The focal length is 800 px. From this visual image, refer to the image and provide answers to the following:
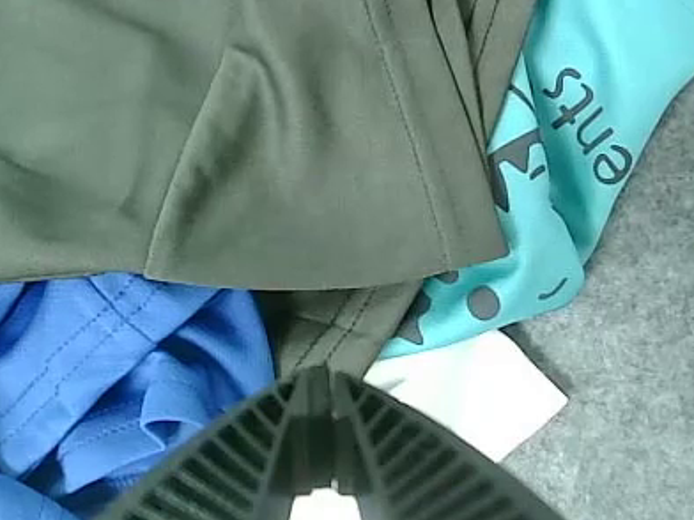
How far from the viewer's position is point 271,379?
0.228 meters

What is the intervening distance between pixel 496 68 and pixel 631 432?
12.8cm

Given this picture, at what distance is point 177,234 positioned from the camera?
8.59 inches

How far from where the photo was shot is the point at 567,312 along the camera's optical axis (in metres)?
0.271

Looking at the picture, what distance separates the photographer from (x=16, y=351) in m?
0.234

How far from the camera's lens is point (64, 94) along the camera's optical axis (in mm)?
246

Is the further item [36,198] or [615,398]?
[615,398]

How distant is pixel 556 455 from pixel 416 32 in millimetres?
147

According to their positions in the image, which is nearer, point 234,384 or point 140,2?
point 234,384

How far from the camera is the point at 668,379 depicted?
26.3cm

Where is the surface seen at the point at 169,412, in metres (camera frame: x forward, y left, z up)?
(0.207, 0.045, -0.039)

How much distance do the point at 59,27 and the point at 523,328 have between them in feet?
0.590

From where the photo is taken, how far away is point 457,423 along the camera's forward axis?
259 mm

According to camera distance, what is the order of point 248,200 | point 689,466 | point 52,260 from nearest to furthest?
point 52,260, point 248,200, point 689,466

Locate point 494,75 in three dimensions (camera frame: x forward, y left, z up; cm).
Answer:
(24.3, -4.5, 5.7)

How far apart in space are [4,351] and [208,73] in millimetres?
103

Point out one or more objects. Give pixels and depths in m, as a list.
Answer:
- teal shirt [593,112]: 0.256 m
- blue shirt [29,395]: 0.232 m
- white shirt [462,395]: 0.256 m
- olive shirt [167,76]: 0.250 m

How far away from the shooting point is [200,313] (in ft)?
0.748
